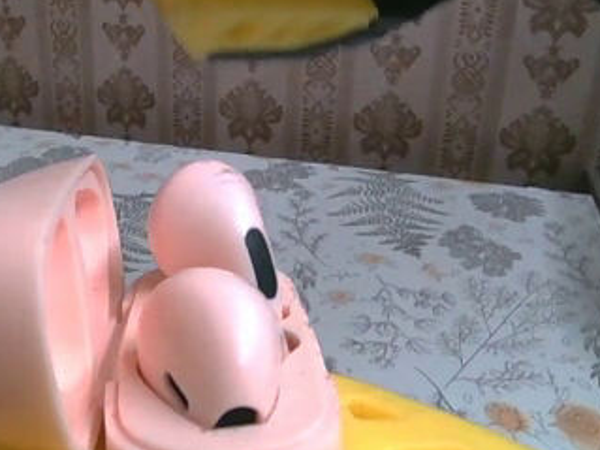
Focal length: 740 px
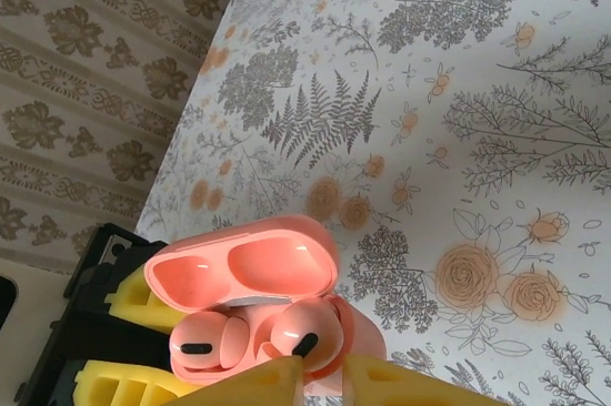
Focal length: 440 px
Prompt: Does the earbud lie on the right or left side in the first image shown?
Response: Left

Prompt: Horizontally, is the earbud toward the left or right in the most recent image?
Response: Left

